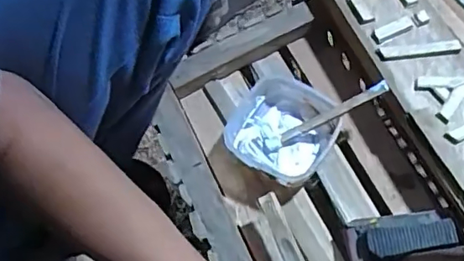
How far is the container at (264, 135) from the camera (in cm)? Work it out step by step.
Endpoints: (239, 102), (326, 156)
Actual size ≈ 10.0 cm
Size in the image = √((326 - 239)² + (156 - 102)²) = 102 px
Focal length ≈ 520 px
Distance from the camera = focal length × actual size / size in the image = 520 × 10.0 / 102 = 51.0 cm
